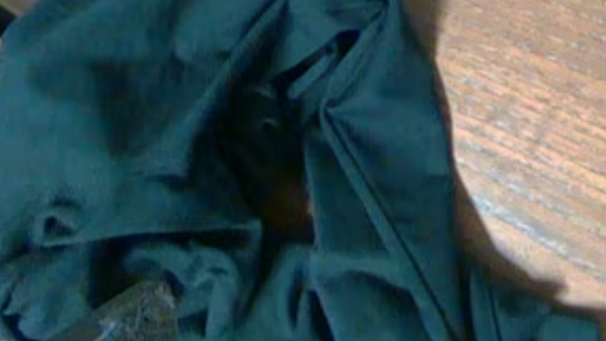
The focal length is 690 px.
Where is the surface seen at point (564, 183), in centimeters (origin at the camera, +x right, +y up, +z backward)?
(11.8, -0.6, -30.0)

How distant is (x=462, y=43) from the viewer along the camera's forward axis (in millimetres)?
319

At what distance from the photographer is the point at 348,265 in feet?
1.032

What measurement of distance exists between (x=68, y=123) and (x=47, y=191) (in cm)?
3.2

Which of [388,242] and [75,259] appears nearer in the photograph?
[388,242]

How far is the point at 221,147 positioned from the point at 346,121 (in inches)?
2.59

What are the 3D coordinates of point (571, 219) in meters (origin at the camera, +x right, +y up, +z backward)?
(0.120, -0.023, -0.299)

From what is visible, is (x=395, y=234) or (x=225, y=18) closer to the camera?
(x=395, y=234)

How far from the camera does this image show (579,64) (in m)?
0.296

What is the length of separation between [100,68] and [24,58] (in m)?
0.033

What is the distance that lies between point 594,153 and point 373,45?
11.3 centimetres

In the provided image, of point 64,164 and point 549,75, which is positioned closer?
point 549,75

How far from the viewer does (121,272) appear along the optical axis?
13.47 inches

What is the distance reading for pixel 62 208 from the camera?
1.082 feet

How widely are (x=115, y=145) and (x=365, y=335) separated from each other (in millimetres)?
139

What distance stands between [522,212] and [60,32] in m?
0.231

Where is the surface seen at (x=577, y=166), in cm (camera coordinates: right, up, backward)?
(12.4, 0.1, -29.7)

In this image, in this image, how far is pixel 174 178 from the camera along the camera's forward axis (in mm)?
327

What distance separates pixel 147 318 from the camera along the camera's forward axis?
0.304 ft

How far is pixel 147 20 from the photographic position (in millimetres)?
342

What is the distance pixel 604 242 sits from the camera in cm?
29.3
